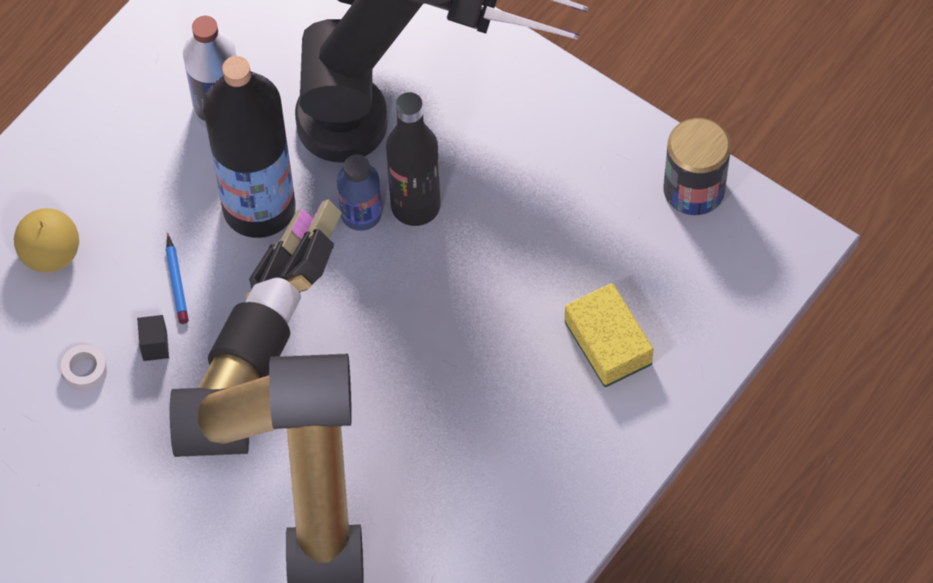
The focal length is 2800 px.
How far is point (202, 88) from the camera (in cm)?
330.8
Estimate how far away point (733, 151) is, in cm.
411.8
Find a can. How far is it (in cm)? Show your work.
Pixel: (696, 166)
Edges: (665, 162), (727, 170)
Size in the image = √((727 − 665)² + (170 − 162)²) = 63 px
Actual size ≈ 7.3 cm
Distance = focal length × actual size ÷ size in the image = 2800 × 7.3 ÷ 63 = 324.4 cm
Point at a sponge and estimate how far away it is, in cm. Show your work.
Pixel: (609, 334)
Edges: (585, 295), (632, 374)
Size in the image = √((632 − 585)² + (374 − 295)²) = 92 px
Actual size ≈ 10.7 cm
Distance = focal length × actual size ÷ size in the image = 2800 × 10.7 ÷ 92 = 325.7 cm
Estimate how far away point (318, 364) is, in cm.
275.6
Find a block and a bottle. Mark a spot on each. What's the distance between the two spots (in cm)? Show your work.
Block: at (153, 337), depth ≈ 321.5 cm
Bottle: at (412, 165), depth ≈ 320.0 cm
Gap across the image ≈ 35.8 cm
Depth gap = 321.5 − 320.0 = 1.5 cm
Total distance = √(gap across the image² + depth gap²) = √(35.8² + 1.5²) = 35.8 cm
